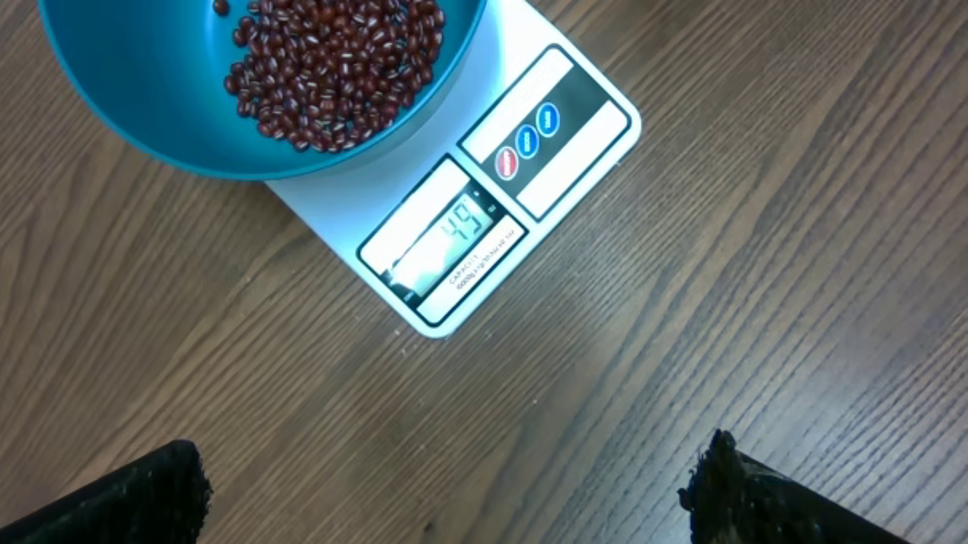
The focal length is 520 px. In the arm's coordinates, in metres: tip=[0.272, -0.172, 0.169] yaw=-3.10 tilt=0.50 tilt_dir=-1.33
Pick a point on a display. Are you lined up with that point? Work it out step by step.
Display: at (463, 224)
Where the gripper would land: (493, 364)
Gap right in the image ≈ -0.014 m
Gap up in the image ≈ 0.071 m
Image right, in the arm's axes = (cos(yaw), sin(yaw)) = (cos(-3.10), sin(-3.10)) = (-0.999, -0.042)
Image up, in the arm's axes = (-sin(yaw), cos(yaw)) = (0.042, -0.999)
Move = gap right * image right + gap up * image up = -0.014 * (-0.999, -0.042) + 0.071 * (0.042, -0.999) = (0.017, -0.070) m
New position = tip + move = (0.272, -0.172) + (0.017, -0.070) = (0.289, -0.242) m
Length of the move = sqrt(0.017^2 + (-0.070)^2) = 0.072 m
Lined up (within 0.02 m)? 0.072 >= 0.02, so no
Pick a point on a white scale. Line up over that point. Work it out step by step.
White scale: at (434, 212)
Where the gripper would land: (493, 364)
Gap right in the image ≈ -0.028 m
Gap up in the image ≈ 0.075 m
Image right, in the arm's axes = (cos(yaw), sin(yaw)) = (cos(-3.10), sin(-3.10)) = (-0.999, -0.042)
Image up, in the arm's axes = (-sin(yaw), cos(yaw)) = (0.042, -0.999)
Move = gap right * image right + gap up * image up = -0.028 * (-0.999, -0.042) + 0.075 * (0.042, -0.999) = (0.031, -0.074) m
New position = tip + move = (0.272, -0.172) + (0.031, -0.074) = (0.303, -0.246) m
Length of the move = sqrt(0.031^2 + (-0.074)^2) = 0.080 m
Already lined up (within 0.02 m)? 0.080 >= 0.02, so no
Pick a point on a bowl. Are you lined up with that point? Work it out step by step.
Bowl: at (147, 53)
Where the gripper would land: (493, 364)
Gap right in the image ≈ -0.148 m
Gap up in the image ≈ 0.138 m
Image right, in the arm's axes = (cos(yaw), sin(yaw)) = (cos(-3.10), sin(-3.10)) = (-0.999, -0.042)
Image up, in the arm's axes = (-sin(yaw), cos(yaw)) = (0.042, -0.999)
Move = gap right * image right + gap up * image up = -0.148 * (-0.999, -0.042) + 0.138 * (0.042, -0.999) = (0.154, -0.132) m
New position = tip + move = (0.272, -0.172) + (0.154, -0.132) = (0.426, -0.304) m
Length of the move = sqrt(0.154^2 + (-0.132)^2) = 0.203 m
Lined up (within 0.02 m)? 0.203 >= 0.02, so no
